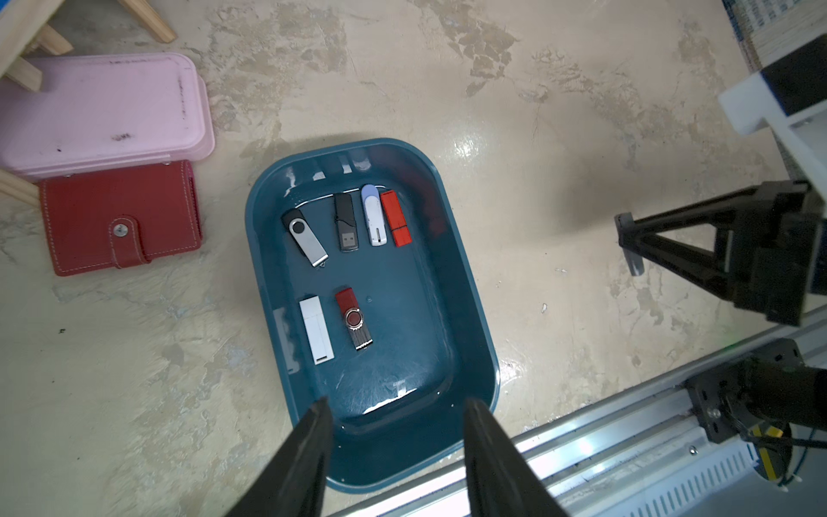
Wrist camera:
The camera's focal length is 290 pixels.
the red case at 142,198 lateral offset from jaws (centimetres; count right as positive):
-21.9
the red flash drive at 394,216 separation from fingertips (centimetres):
22.1
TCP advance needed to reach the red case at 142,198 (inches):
6.9
